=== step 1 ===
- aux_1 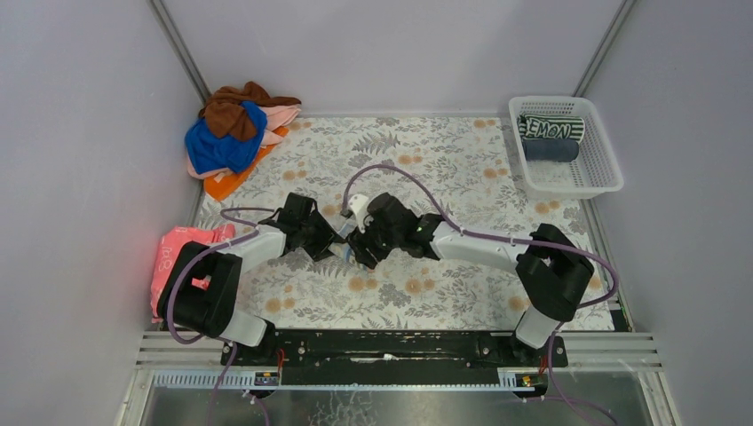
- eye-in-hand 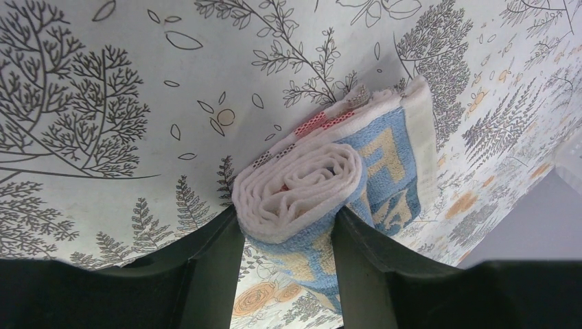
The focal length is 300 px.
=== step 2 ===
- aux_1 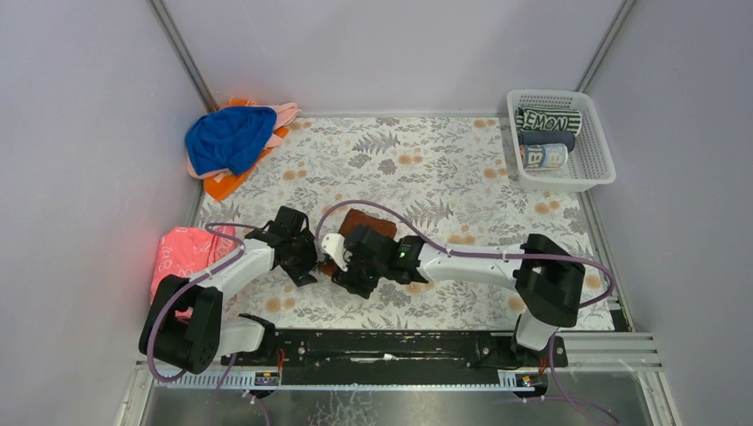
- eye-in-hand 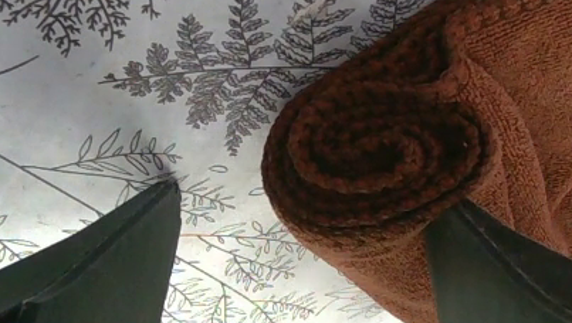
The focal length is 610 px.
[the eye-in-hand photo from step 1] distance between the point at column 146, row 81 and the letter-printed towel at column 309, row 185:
70 mm.
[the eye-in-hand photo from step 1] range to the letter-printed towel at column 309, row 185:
123 mm.
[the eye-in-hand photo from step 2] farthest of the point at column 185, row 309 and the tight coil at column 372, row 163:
The point at column 185, row 309.
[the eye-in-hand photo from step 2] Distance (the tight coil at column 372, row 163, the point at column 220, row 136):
37 mm.
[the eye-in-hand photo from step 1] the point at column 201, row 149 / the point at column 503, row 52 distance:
212 mm.
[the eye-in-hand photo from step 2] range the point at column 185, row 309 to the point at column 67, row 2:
119 mm.
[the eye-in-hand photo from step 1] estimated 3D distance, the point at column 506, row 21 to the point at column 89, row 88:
222 mm.
